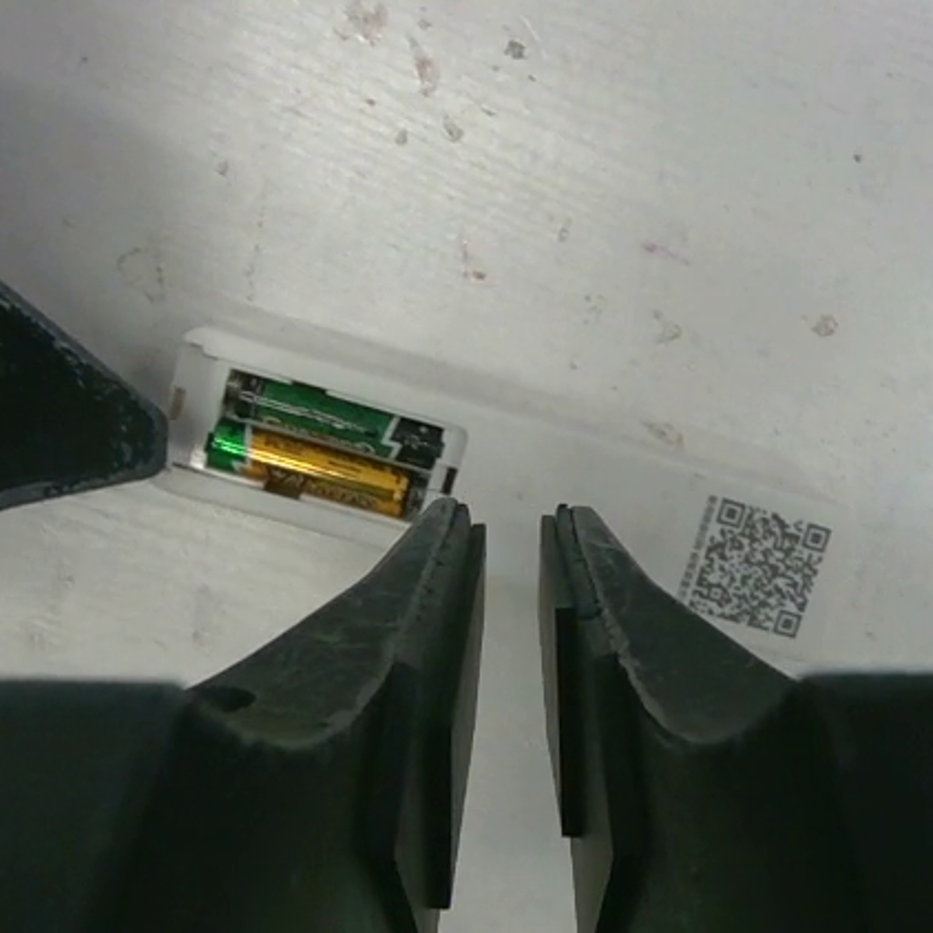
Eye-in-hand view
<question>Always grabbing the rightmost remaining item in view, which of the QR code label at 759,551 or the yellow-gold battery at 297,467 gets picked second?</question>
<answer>the yellow-gold battery</answer>
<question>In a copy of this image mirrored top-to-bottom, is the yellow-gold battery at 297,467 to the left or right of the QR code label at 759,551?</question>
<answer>left</answer>
